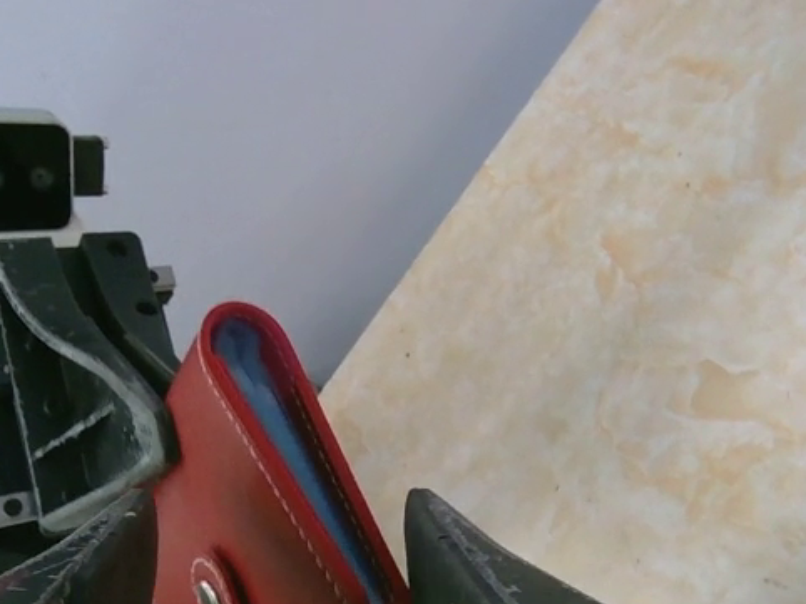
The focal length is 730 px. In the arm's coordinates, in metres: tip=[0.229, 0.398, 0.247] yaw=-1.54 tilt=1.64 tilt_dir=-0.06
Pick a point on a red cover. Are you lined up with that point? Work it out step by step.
Red cover: pixel (258, 591)
Where the gripper would land, going straight down: (282, 502)
Offset right in the picture: about -0.017 m
Offset up in the picture: about -0.010 m
Picture right, in the arm's axes = (cos(yaw), sin(yaw)) = (cos(-1.54), sin(-1.54)) = (0.031, -1.000)
Picture up, in the arm's axes = (-sin(yaw), cos(yaw)) = (1.000, 0.031)
Move = offset right * picture right + offset up * picture up = -0.017 * (0.031, -1.000) + (-0.010) * (1.000, 0.031) = (-0.011, 0.017) m
Goal = tip + move = (0.229, 0.398) + (-0.011, 0.017) = (0.218, 0.415) m
Distance to move = sqrt((-0.011)^2 + 0.017^2) = 0.02025 m
Lined up (within 0.02 m)? 0.02025 >= 0.02, so no
